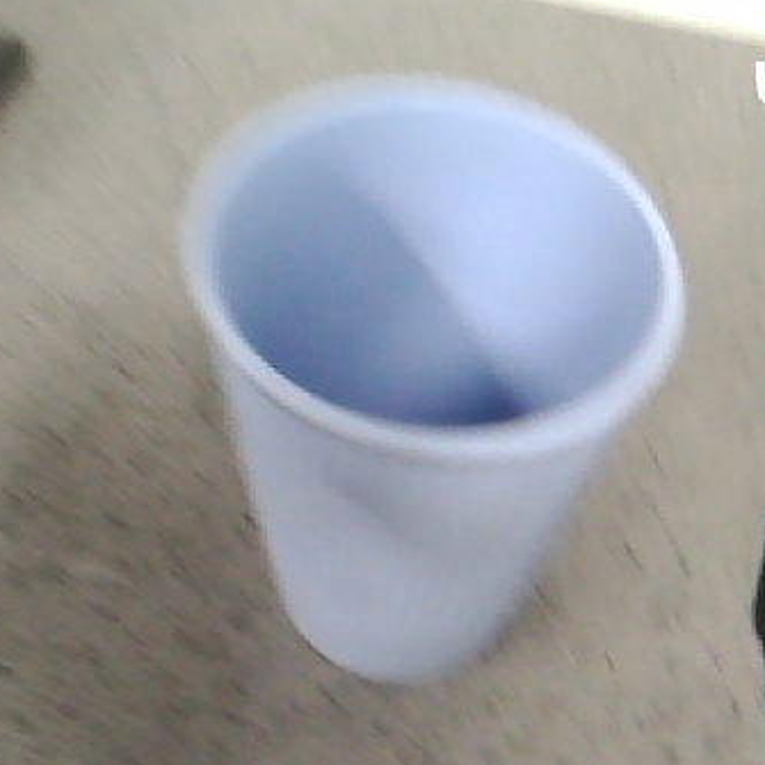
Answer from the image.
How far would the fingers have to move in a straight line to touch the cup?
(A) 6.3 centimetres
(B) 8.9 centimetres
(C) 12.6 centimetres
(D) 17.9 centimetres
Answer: C
